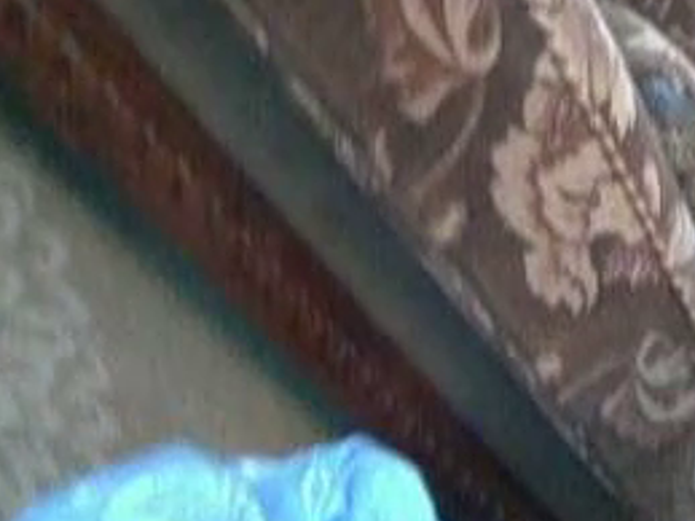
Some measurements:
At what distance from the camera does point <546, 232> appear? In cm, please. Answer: From the viewpoint of this photo, point <546, 232> is 77.4 cm away.
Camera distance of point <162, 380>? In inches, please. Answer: In camera coordinates, point <162, 380> has a depth of 33.1 in.
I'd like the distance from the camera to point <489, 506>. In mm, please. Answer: The range from the camera to point <489, 506> is 1051 mm.
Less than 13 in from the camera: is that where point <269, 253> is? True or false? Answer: False
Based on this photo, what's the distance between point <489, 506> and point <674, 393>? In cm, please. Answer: The segment joining point <489, 506> and point <674, 393> has a length of 25.4 cm.
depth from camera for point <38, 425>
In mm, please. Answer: Point <38, 425> appears at a camera distance of 696 mm.
